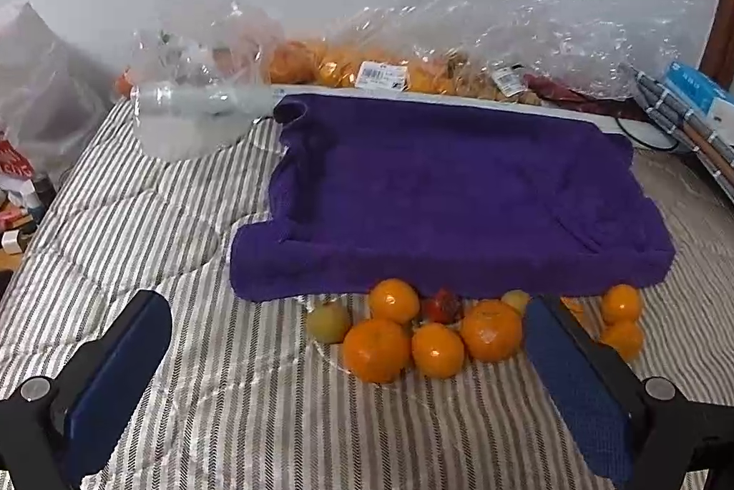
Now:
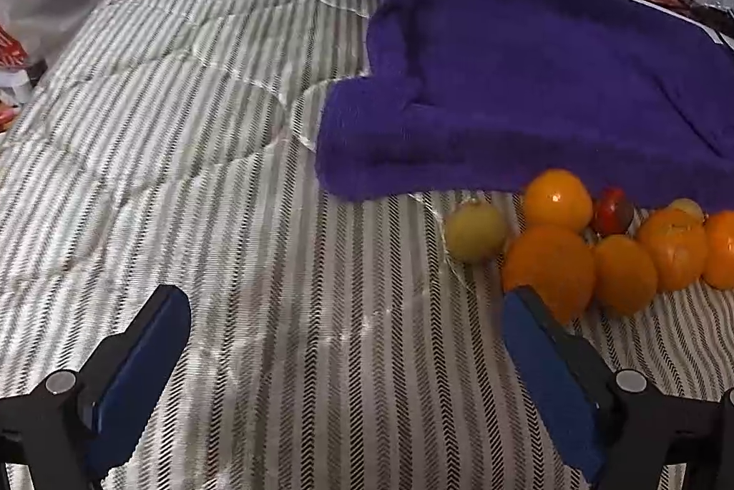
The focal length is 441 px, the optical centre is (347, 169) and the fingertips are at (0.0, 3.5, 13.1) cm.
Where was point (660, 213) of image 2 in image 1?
[486, 304]
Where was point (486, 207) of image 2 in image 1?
[335, 307]
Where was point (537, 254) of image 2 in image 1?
[360, 340]
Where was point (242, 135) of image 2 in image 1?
[188, 256]
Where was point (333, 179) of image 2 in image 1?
[242, 288]
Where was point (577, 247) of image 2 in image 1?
[396, 334]
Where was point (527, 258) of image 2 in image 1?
[353, 343]
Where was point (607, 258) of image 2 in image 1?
[419, 341]
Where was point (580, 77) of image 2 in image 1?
[459, 194]
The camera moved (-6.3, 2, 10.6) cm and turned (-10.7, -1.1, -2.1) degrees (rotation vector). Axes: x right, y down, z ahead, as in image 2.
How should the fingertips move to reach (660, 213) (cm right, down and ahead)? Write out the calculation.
Match in image 1: (486, 304)
Lens distortion: too large to triangulate
Depth ≈ 17.4 cm
Right of the camera ≈ 15.2 cm
Down from the camera ≈ 2.1 cm
From the fingertips = (right, down, depth) - fingertips = (15.2, 2.1, 17.4) - (0.0, 3.5, 13.1) = (15.2, -1.4, 4.3) cm
Would the fingertips close on that exact spot? no
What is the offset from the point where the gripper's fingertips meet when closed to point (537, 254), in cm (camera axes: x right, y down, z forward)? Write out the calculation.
Match in image 1: (360, 340)
Lens distortion: too large to triangulate
Depth ≈ 15.4 cm
Right of the camera ≈ 7.2 cm
Down from the camera ≈ 3.2 cm
From the fingertips = (right, down, depth) - fingertips = (7.2, 3.2, 15.4) - (0.0, 3.5, 13.1) = (7.2, -0.3, 2.3) cm
Would the fingertips close on that exact spot? no
